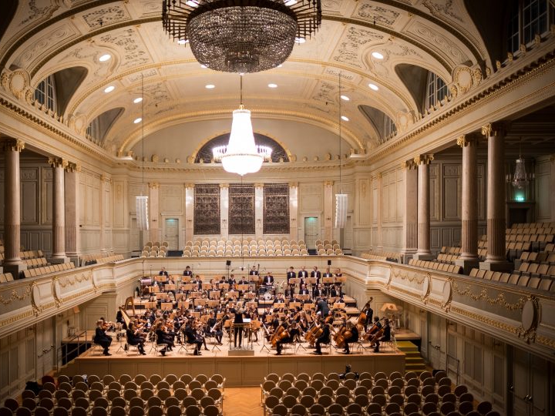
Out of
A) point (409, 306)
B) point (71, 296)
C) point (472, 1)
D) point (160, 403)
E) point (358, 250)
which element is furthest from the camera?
point (358, 250)

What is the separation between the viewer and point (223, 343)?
1682cm

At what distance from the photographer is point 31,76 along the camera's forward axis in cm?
1487

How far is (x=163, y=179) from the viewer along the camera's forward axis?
2763 cm

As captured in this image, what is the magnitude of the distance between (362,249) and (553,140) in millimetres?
10204

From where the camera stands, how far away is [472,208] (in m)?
15.1

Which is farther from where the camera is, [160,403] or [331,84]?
[331,84]

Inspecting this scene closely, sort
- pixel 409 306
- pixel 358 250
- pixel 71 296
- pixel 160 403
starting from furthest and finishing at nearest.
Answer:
pixel 358 250
pixel 409 306
pixel 71 296
pixel 160 403

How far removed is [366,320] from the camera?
17.0m

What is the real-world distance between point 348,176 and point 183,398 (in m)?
18.3

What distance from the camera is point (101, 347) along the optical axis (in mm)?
16656

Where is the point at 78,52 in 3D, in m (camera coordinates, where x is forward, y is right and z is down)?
(15.63, -6.18, -4.82)

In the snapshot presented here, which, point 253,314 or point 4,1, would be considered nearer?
point 4,1

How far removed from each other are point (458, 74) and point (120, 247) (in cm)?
1826

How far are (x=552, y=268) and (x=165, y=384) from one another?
9.41 metres

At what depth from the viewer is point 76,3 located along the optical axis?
12.9 metres

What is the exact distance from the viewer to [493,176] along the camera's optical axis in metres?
13.8

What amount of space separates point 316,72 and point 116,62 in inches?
299

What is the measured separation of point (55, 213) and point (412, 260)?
42.5ft

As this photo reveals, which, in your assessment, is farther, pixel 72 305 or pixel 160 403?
pixel 72 305

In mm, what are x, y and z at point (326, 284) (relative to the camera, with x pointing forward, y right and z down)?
(23247, 2180, 3441)

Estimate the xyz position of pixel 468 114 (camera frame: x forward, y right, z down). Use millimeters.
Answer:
(15081, 5446, -2682)

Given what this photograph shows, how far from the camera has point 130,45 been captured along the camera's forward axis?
16436mm
